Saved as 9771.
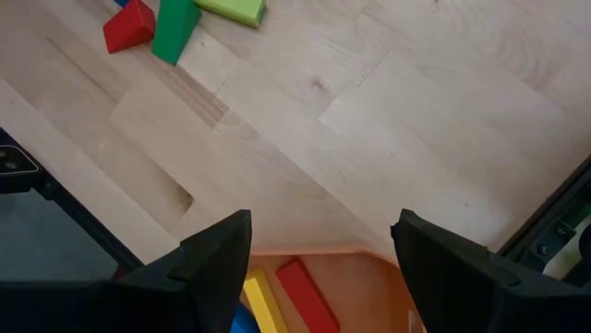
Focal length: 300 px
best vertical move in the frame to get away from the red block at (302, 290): up
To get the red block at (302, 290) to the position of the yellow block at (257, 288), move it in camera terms 4 cm left, 1 cm up and 1 cm back.
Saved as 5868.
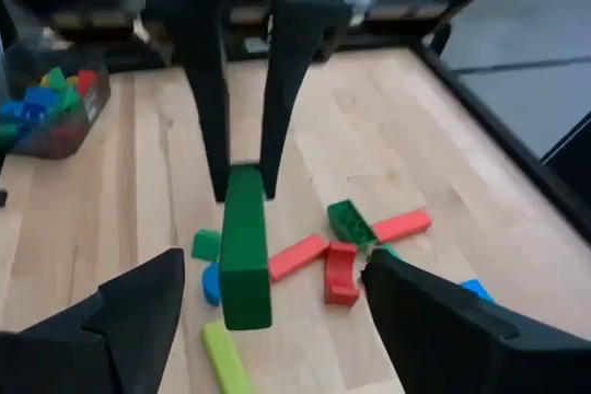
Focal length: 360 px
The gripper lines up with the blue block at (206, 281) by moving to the left.
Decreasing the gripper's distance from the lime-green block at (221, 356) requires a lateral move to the left.
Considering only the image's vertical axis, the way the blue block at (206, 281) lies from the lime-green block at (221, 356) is up.
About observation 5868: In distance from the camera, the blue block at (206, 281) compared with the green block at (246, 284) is farther.
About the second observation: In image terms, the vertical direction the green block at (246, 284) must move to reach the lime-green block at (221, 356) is down.
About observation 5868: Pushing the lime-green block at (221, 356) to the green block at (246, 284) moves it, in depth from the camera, closer
